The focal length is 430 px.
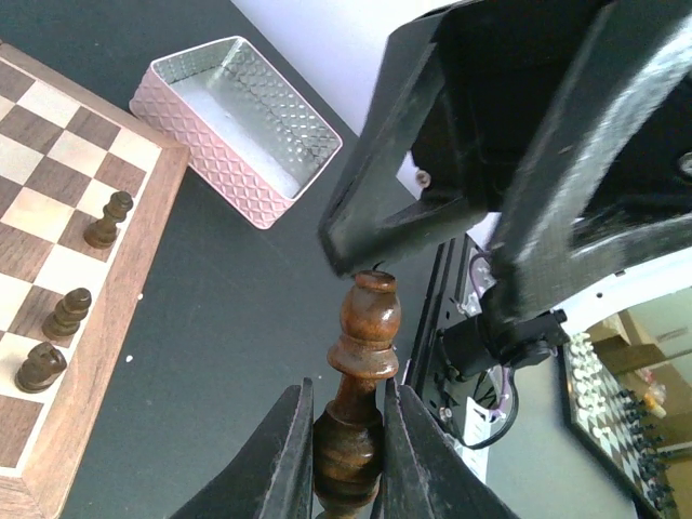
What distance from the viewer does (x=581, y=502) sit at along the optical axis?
1.892 feet

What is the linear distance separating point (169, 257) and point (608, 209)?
0.309 meters

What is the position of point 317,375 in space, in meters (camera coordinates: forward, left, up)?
(0.375, 0.027, -0.100)

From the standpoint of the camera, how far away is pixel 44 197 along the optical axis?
0.265 meters

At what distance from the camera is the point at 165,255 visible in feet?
1.091

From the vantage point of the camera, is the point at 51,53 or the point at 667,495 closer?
the point at 51,53

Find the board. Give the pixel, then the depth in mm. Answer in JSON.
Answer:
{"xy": [89, 368], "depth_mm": 235}

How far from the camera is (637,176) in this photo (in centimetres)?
10.2

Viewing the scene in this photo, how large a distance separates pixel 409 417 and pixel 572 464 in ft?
2.233

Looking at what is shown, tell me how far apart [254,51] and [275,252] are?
0.247 metres

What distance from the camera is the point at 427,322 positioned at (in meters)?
0.530

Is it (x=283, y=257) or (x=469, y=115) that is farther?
(x=283, y=257)

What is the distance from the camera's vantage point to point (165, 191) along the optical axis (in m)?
0.333

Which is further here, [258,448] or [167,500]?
[167,500]

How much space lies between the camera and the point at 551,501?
0.528m

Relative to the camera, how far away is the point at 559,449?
0.609 m

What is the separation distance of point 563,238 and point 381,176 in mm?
43

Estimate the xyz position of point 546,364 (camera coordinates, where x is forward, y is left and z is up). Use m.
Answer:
(0.725, -0.342, -0.177)

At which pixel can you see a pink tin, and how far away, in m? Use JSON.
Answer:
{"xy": [205, 173], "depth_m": 0.397}
